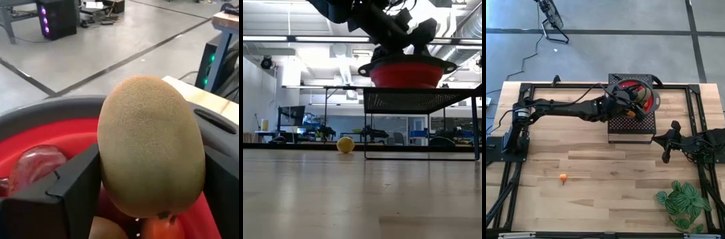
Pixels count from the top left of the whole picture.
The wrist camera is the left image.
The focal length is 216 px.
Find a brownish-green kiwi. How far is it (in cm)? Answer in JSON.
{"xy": [151, 142], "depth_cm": 8.3}
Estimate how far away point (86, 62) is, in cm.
262.4
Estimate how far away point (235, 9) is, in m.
1.242
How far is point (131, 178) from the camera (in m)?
0.084
